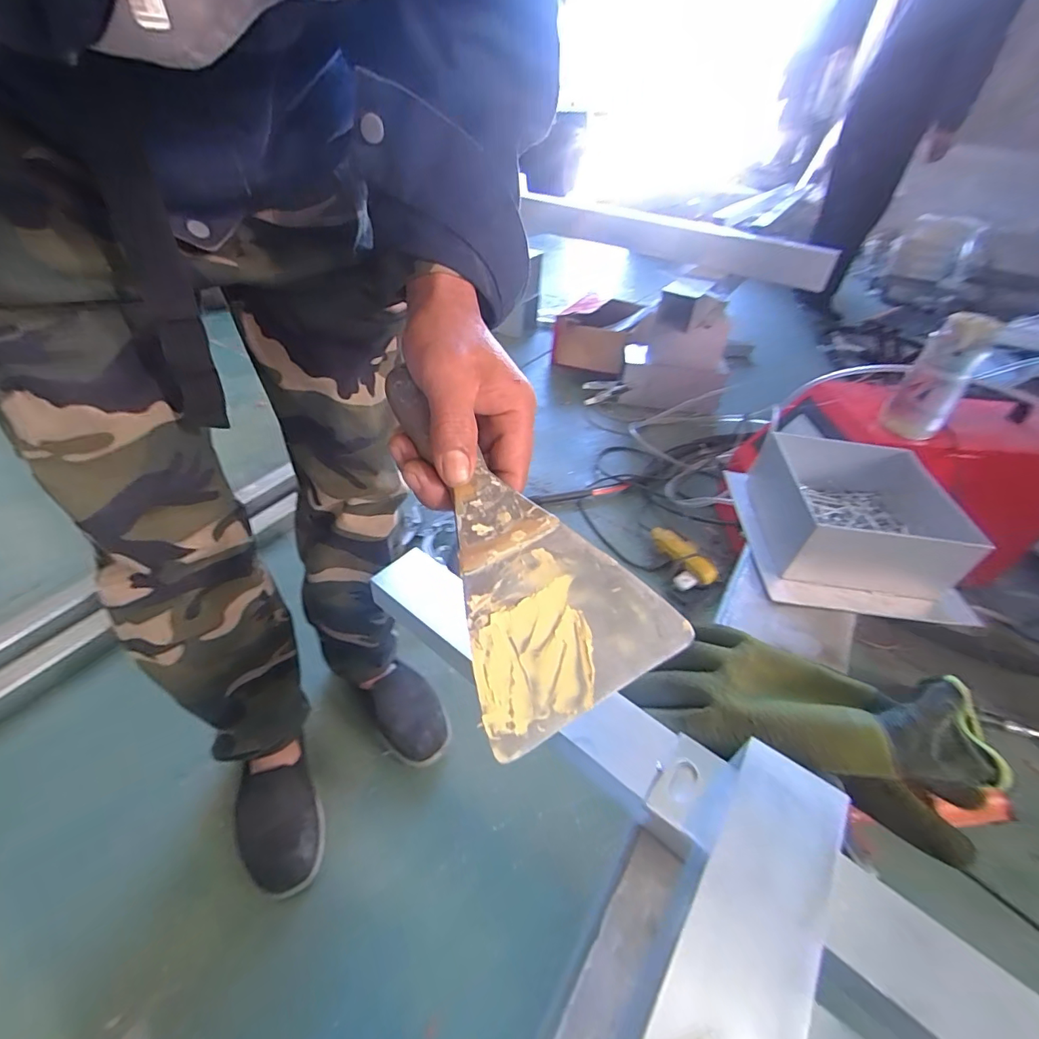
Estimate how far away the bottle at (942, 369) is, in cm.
85.0
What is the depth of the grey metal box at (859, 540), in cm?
49.9
